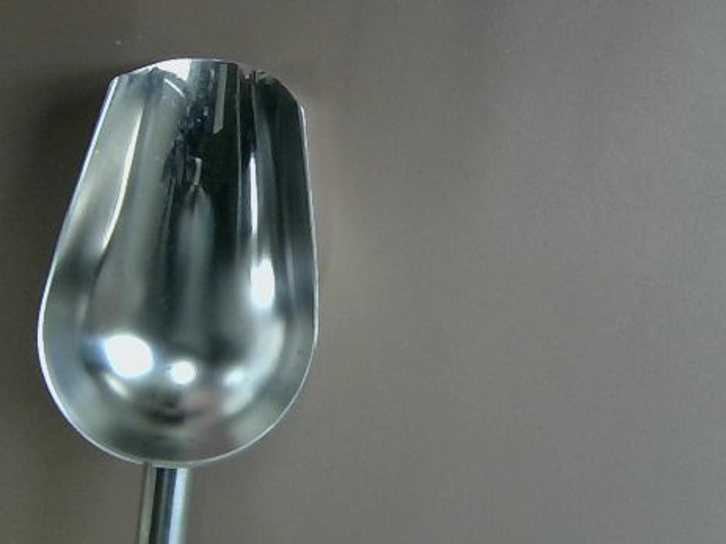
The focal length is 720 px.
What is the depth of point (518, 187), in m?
0.298
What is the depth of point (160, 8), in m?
0.277
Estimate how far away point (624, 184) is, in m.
0.301
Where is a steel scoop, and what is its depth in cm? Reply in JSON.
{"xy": [179, 292], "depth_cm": 27.2}
